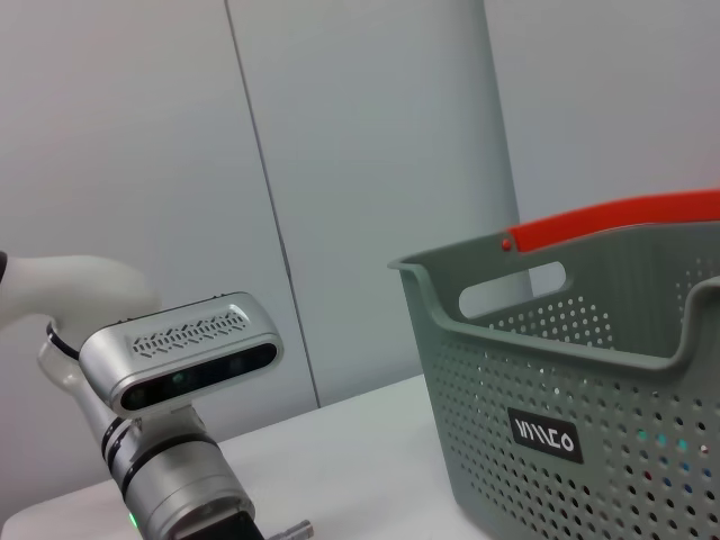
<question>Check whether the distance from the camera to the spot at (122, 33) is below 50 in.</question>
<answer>Yes.</answer>
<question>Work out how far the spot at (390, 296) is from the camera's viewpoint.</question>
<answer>36.4 in.</answer>
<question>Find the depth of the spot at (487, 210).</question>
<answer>38.0 in.</answer>
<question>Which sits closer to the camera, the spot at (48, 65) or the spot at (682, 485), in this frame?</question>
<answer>The spot at (682, 485).</answer>
